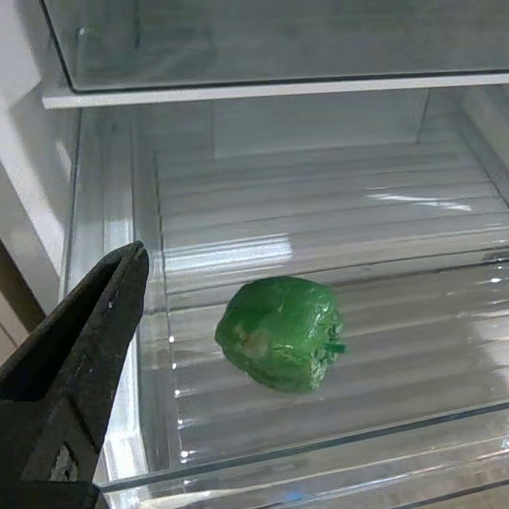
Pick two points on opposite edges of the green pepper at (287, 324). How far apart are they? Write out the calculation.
Real span ≈ 7.3 cm
Edge pixels: (250, 376), (319, 283)
Apparent span = √((319 - 250)² + (376 - 283)²) = 116 px
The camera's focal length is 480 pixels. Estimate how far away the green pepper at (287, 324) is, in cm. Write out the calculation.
Depth = focal length × real span / apparent span = 480 × 7.3 / 116 = 30.2 cm
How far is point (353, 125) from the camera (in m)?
0.484
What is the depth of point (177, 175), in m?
0.455
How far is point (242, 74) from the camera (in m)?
0.312
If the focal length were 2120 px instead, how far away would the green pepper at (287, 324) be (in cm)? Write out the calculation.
Depth = focal length × real span / apparent span = 2120 × 7.3 / 116 = 133.4 cm
